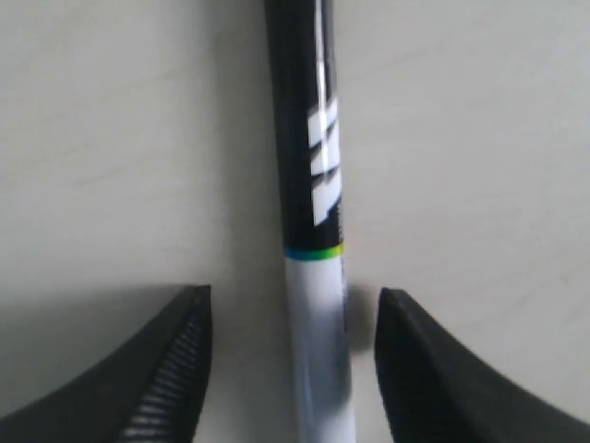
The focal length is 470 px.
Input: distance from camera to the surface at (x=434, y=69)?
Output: I'd say 4.2 inches.
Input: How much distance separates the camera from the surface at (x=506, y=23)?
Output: About 4.2 inches.
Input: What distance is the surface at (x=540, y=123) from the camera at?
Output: About 4.4 inches from the camera.
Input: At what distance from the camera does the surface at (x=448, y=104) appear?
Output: It's about 4.3 inches away.
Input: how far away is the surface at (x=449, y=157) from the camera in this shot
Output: 4.5 inches from the camera.
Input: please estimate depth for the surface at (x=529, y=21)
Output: Maybe 4.2 inches.
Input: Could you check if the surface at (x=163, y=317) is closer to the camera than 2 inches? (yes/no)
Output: no
